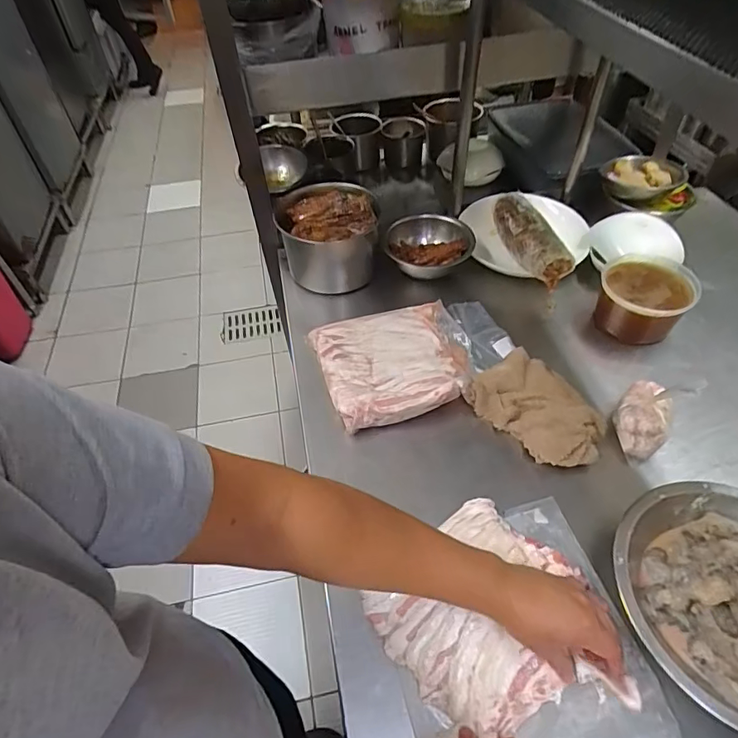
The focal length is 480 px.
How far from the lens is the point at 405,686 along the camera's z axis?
1.633 ft

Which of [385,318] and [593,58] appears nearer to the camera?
[385,318]

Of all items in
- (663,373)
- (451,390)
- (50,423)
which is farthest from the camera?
(663,373)

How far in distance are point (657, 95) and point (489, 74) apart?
3.646 feet

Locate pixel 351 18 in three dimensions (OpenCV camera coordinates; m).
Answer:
(-0.038, -0.756, 1.028)

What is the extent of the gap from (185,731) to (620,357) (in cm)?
80.8

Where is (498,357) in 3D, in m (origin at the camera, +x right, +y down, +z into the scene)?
(0.216, -0.019, 0.791)

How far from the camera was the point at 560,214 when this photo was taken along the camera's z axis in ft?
3.204

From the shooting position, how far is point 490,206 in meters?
1.060

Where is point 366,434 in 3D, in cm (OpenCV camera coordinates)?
(-0.4, 9.7, 71.0)

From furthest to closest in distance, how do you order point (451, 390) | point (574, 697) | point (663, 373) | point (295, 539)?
point (663, 373) > point (451, 390) > point (574, 697) > point (295, 539)

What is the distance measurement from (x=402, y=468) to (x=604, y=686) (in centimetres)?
32.9

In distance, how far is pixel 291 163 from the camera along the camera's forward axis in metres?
1.053

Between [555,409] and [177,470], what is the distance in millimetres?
542

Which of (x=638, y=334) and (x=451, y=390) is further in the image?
(x=638, y=334)

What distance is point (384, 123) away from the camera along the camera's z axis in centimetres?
142.7

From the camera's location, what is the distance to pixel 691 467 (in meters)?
0.664

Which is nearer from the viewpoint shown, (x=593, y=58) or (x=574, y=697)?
(x=574, y=697)

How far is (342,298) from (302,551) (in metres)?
0.639

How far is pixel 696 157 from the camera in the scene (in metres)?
1.441

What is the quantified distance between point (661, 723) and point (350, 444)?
18.10 inches

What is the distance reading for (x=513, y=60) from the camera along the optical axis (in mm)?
833

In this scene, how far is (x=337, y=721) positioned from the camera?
46.83 inches
